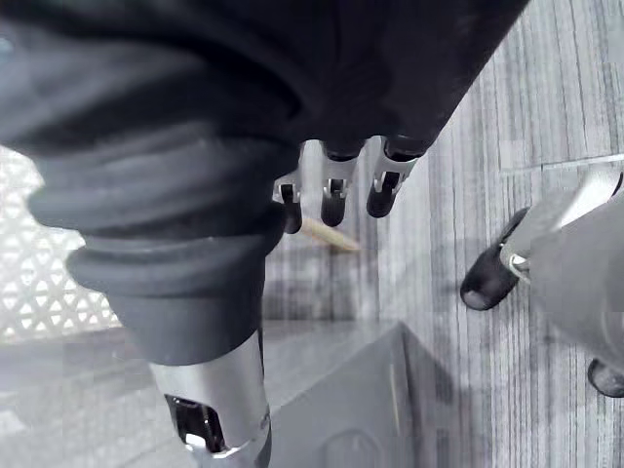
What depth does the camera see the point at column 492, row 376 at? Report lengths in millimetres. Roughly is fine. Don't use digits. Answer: five hundred twenty-five millimetres
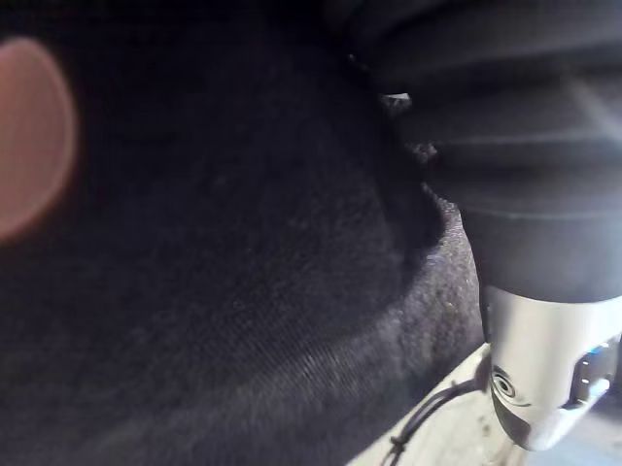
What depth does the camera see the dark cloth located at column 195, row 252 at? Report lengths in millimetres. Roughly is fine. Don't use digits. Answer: eighty-seven millimetres
